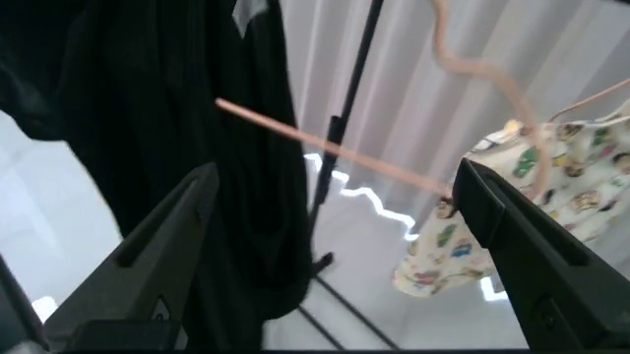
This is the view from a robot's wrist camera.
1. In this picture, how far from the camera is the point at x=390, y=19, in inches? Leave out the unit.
46.4
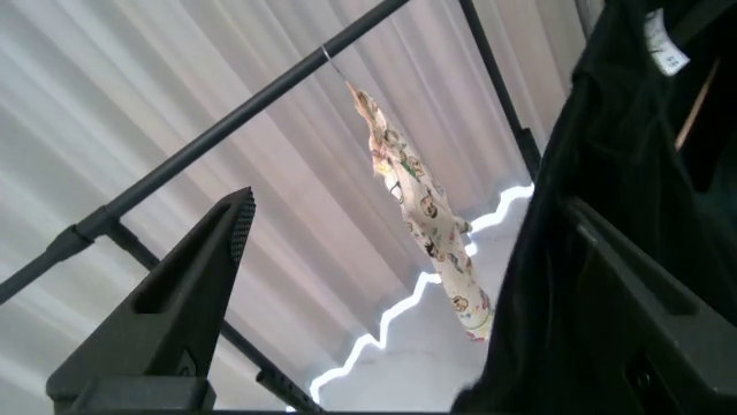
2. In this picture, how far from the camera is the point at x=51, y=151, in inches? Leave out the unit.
35.8
